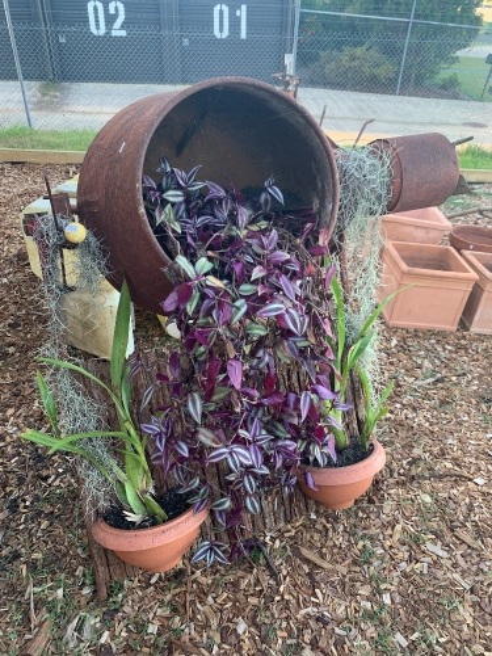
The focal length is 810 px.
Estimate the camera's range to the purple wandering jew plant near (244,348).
168 centimetres

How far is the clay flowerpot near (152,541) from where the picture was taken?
188 centimetres

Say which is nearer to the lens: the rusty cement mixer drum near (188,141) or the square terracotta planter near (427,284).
The rusty cement mixer drum

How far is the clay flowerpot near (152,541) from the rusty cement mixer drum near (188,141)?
94 centimetres

